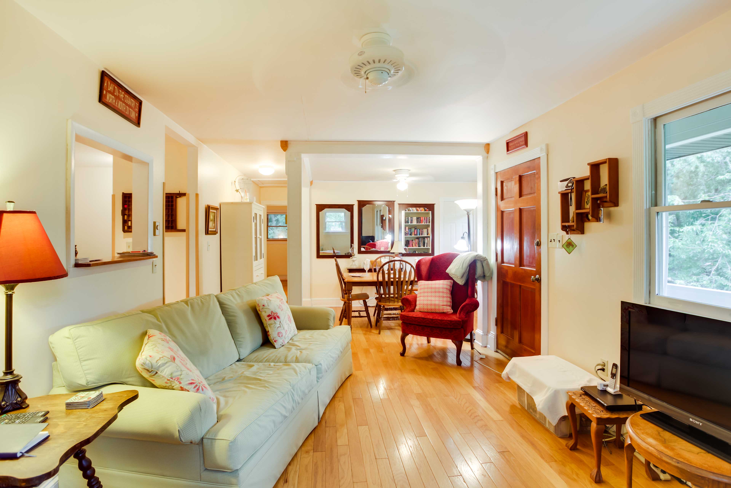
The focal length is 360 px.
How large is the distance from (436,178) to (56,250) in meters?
5.68

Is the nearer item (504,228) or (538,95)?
(538,95)

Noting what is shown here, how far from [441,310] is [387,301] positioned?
101 centimetres

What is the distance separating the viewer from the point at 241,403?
184cm

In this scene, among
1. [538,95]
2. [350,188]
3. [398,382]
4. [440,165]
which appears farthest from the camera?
[350,188]

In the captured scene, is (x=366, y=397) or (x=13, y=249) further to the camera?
(x=366, y=397)

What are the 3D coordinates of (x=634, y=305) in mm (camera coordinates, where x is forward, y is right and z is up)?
(1849, 1391, -316)

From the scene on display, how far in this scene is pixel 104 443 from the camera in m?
1.62

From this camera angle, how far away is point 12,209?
5.23ft

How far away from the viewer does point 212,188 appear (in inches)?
178

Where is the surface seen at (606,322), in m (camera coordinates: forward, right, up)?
(2.46, 1.67, -0.54)

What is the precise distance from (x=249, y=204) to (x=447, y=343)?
10.5ft

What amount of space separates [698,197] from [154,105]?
12.2ft

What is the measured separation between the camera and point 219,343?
241 cm

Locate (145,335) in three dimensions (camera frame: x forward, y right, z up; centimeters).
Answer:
(190, -118, -49)

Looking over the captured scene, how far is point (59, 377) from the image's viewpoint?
1.77m

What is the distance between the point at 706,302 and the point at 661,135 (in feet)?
3.21

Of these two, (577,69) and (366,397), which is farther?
(366,397)

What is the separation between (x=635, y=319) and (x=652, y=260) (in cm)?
50

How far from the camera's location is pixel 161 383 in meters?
1.71

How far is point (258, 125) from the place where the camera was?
3.38 meters

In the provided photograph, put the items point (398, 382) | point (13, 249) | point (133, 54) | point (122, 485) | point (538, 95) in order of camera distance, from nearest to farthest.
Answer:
1. point (13, 249)
2. point (122, 485)
3. point (133, 54)
4. point (538, 95)
5. point (398, 382)

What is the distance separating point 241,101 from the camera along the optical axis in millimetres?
2781
